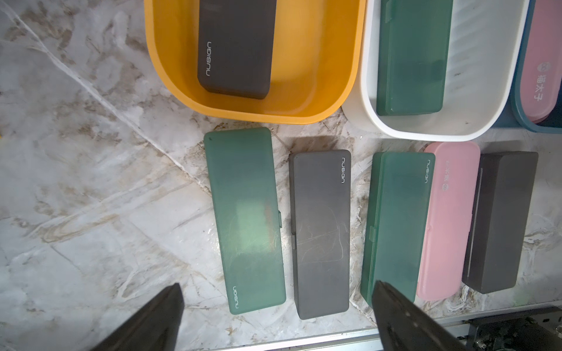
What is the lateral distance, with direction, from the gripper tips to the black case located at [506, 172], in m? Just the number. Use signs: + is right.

0.305

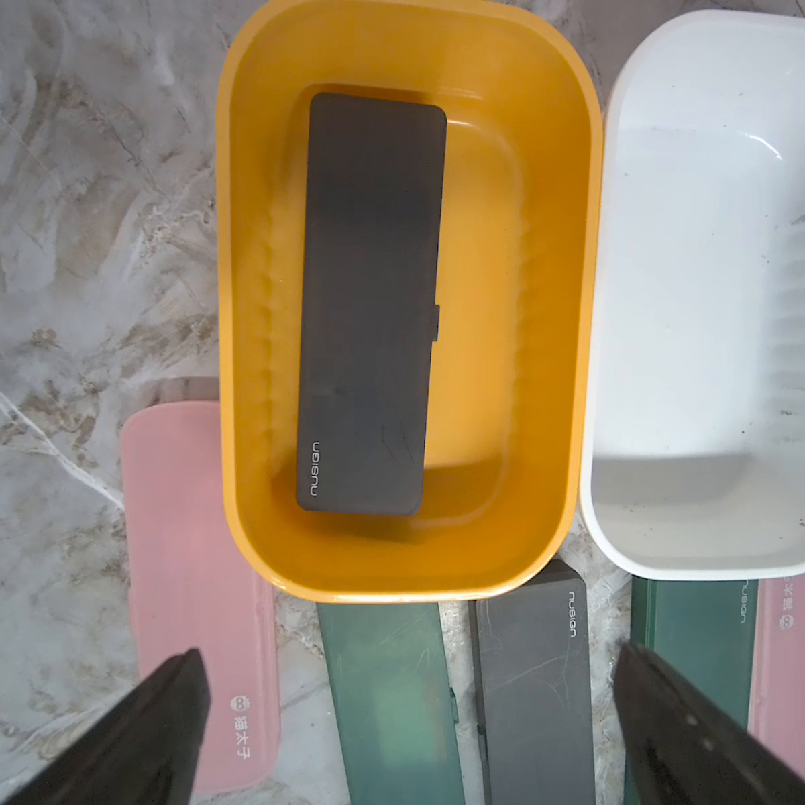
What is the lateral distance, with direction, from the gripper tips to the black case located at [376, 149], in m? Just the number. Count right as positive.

-0.017

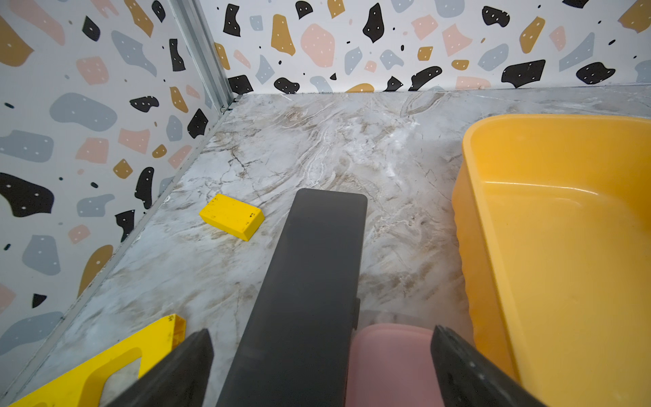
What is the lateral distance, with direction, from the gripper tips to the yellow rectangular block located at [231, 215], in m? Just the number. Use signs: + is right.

-0.089

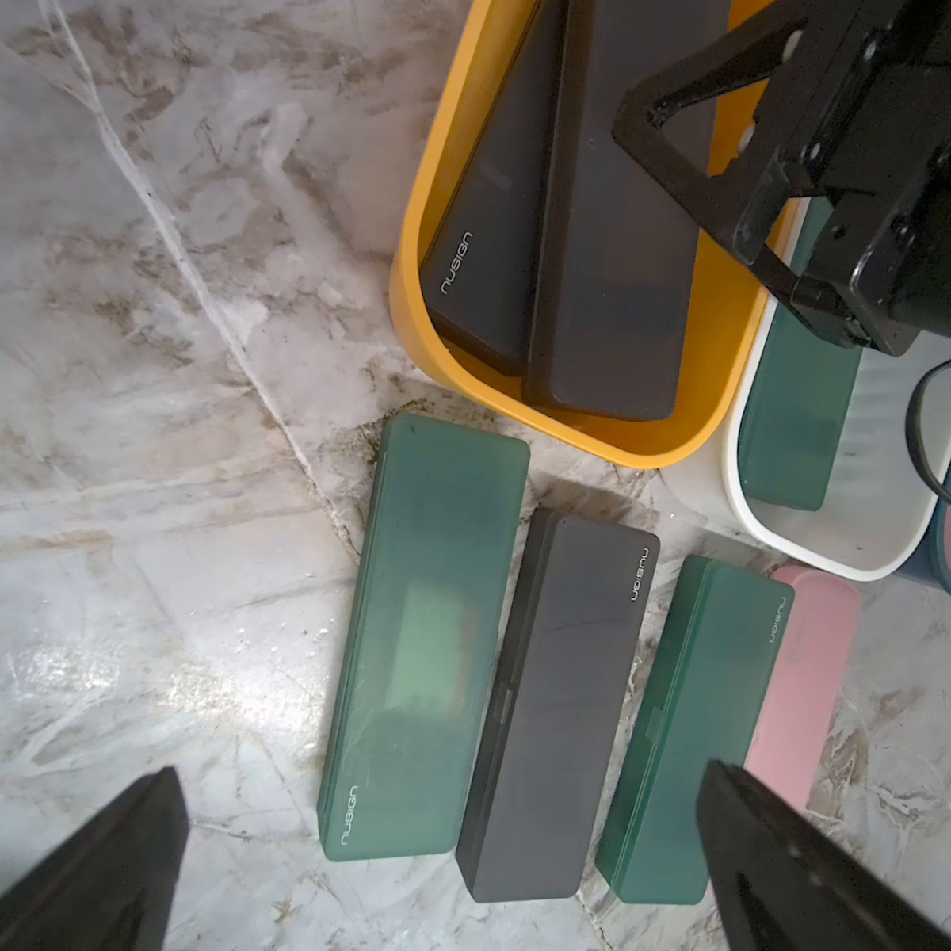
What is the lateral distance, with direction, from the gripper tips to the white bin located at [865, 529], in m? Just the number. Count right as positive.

0.250

